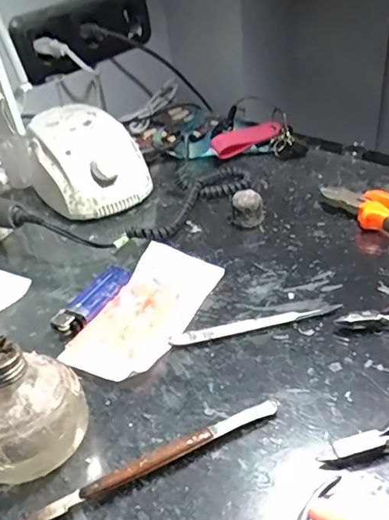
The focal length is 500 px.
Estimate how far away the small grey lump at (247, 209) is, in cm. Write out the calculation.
Opposite edges: (247, 189), (247, 229)
Physical size: about 4.1 cm
Size in the image = 229 - 189 = 40 px
Depth = focal length * physical size / size in the image = 500 * 4.1 / 40 = 51.2 cm
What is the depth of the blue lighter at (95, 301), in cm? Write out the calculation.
Opposite edges: (57, 331), (127, 270)
Physical size: about 7.8 cm
Size in the image = sqrt((127 - 57)^2 + (331 - 270)^2) = 93 px
Depth = focal length * physical size / size in the image = 500 * 7.8 / 93 = 41.9 cm
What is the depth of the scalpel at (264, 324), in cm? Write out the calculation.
Opposite edges: (169, 342), (341, 307)
Physical size: about 13.7 cm
Size in the image = sqrt((341 - 169)^2 + (342 - 307)^2) = 176 px
Depth = focal length * physical size / size in the image = 500 * 13.7 / 176 = 38.9 cm
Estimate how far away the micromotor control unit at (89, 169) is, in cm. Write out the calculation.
Opposite edges: (32, 183), (153, 184)
Physical size: about 13.2 cm
Size in the image = sqrt((153 - 32)^2 + (184 - 183)^2) = 121 px
Depth = focal length * physical size / size in the image = 500 * 13.2 / 121 = 54.5 cm
